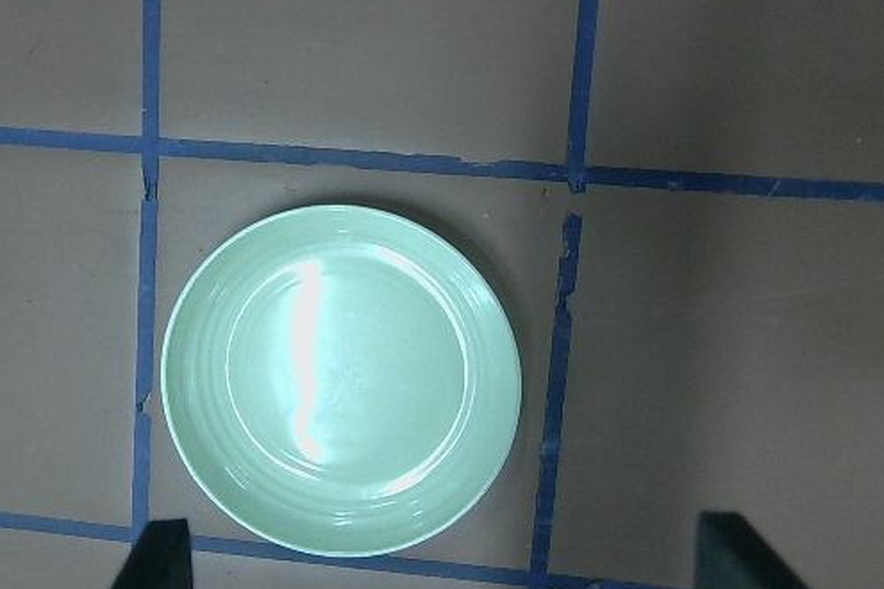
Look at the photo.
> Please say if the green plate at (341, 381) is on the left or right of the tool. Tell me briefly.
Looks like left.
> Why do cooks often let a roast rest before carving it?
to keep it juicy
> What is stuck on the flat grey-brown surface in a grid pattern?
strips of blue tape
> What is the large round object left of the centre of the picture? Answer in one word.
plate
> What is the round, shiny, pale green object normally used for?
serving food
